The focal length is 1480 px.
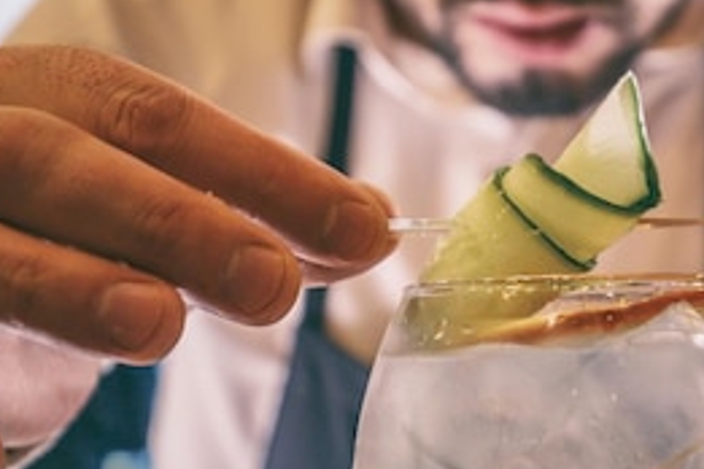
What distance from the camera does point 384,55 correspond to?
6.80 feet

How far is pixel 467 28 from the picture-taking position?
1887mm

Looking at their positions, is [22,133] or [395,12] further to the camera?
[395,12]

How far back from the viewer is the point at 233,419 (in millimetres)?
2015

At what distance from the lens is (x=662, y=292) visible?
2.14ft

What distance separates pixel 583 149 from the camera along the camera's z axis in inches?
27.0

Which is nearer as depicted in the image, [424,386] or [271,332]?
[424,386]

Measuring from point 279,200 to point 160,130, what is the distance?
8 centimetres

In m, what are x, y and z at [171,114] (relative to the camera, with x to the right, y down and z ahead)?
(-0.10, -0.07, 0.85)

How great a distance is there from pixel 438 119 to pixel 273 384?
1.38 ft

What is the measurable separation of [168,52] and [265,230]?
4.37 feet

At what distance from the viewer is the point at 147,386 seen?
7.17 feet

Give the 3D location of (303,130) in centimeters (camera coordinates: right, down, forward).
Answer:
(-7, -14, 208)

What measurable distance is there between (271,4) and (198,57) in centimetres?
13

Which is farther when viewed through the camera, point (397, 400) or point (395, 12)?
point (395, 12)

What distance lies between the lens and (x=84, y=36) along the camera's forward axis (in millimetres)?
2020

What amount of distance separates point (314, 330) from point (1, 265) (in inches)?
40.5

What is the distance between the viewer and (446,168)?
2044mm

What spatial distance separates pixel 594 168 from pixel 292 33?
1442mm

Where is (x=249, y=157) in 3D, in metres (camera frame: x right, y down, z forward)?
(-0.06, -0.04, 0.82)

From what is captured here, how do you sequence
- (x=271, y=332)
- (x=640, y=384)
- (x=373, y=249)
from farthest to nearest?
(x=271, y=332)
(x=373, y=249)
(x=640, y=384)

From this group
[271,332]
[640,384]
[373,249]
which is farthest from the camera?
[271,332]

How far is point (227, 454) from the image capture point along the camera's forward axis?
203 cm
